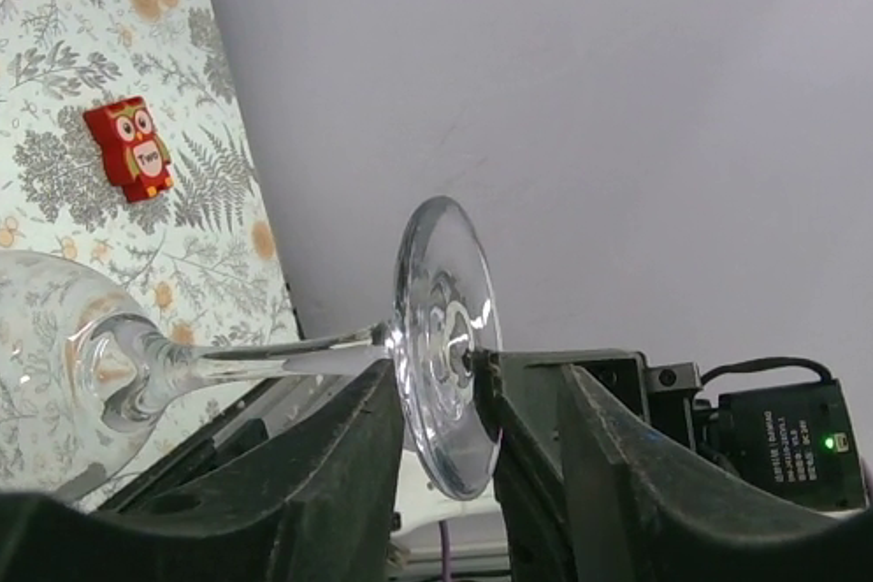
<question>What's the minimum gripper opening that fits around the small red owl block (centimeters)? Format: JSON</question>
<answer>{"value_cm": 4.6}</answer>
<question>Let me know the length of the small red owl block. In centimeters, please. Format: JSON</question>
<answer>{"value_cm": 6.8}</answer>
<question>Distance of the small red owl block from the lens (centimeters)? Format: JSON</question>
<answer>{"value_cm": 49.5}</answer>
